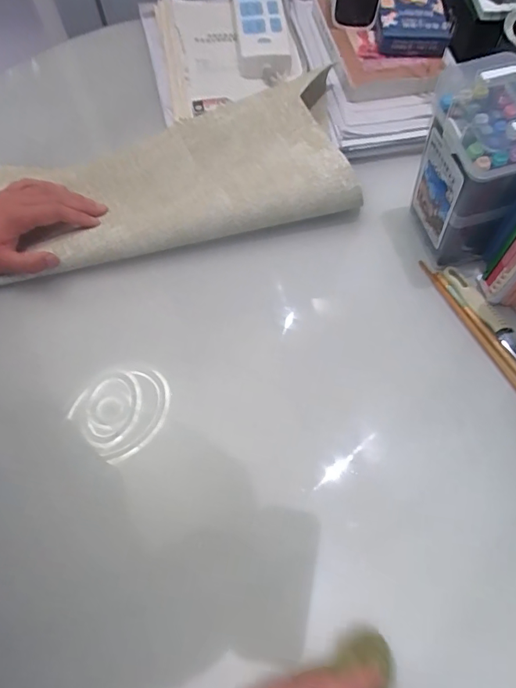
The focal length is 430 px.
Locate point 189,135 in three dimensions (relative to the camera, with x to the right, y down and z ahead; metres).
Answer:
(-0.084, -0.257, 0.613)

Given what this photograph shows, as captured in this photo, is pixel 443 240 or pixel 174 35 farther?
pixel 174 35

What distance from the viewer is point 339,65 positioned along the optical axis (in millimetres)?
668

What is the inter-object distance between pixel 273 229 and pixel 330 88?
0.260 metres

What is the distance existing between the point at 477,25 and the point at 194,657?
872 millimetres

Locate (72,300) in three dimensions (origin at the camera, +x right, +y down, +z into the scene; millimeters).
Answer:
(-230, -47, 580)

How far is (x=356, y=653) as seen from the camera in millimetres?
326

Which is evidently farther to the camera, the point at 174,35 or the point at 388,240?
the point at 174,35

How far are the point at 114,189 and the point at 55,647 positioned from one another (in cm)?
52.5

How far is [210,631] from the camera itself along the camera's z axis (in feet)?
1.237

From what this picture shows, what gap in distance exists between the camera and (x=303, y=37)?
30.48 inches

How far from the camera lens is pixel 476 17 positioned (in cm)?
68.3

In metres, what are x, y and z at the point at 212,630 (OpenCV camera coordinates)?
(-0.044, 0.278, 0.378)

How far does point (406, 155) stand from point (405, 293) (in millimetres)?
227

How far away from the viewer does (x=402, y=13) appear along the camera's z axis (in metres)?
0.674

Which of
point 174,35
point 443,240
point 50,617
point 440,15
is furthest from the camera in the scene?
point 174,35

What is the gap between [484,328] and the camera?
510 mm

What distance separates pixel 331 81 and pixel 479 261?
1.128ft

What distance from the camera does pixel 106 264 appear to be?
0.576 metres

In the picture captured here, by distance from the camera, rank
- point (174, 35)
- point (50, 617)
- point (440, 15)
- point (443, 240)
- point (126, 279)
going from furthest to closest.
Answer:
point (174, 35), point (440, 15), point (126, 279), point (443, 240), point (50, 617)

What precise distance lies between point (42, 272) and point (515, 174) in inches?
20.67

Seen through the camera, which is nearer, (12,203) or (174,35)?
(12,203)

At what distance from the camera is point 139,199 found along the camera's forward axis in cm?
58.9
